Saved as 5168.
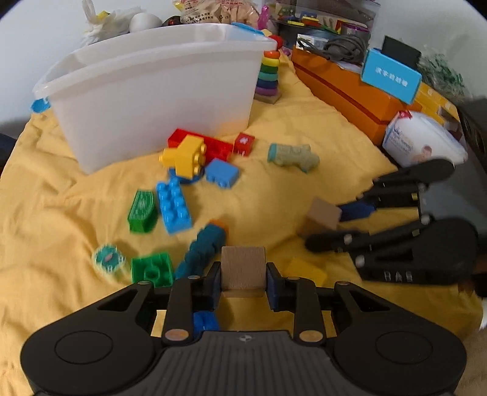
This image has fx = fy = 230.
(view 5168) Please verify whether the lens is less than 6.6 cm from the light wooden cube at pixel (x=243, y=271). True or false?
false
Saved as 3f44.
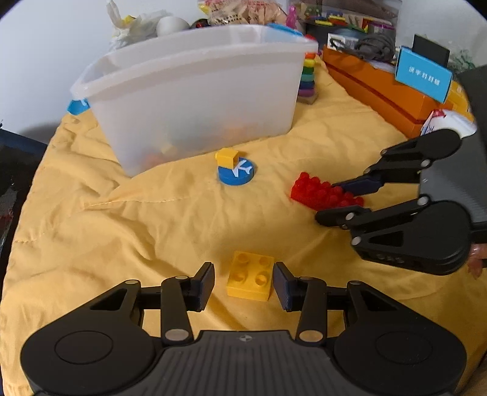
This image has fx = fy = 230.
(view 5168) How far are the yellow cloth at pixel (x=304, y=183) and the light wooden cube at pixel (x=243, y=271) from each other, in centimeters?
Looks like 14.4 cm.
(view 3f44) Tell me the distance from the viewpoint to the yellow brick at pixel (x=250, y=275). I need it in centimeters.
Roughly 15.0 cm.
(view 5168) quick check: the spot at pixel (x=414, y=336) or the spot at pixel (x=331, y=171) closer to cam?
The spot at pixel (x=414, y=336), it seems.
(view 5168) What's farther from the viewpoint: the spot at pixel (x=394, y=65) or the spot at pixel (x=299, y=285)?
Farther: the spot at pixel (x=394, y=65)
